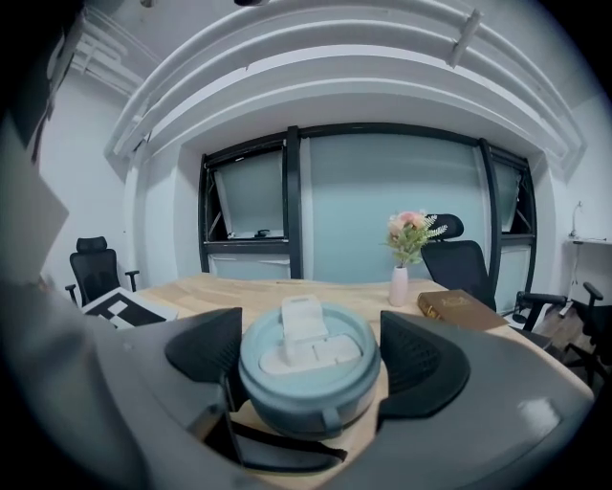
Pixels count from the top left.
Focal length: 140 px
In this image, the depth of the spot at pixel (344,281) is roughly 1.045 m.
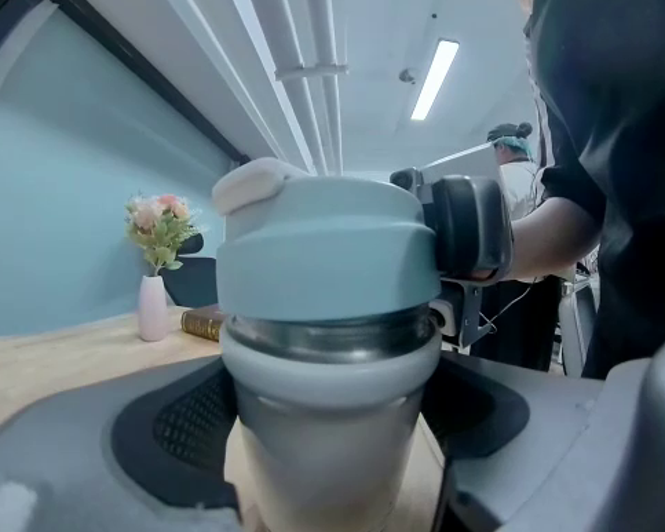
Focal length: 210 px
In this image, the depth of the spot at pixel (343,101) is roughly 2.528 m.
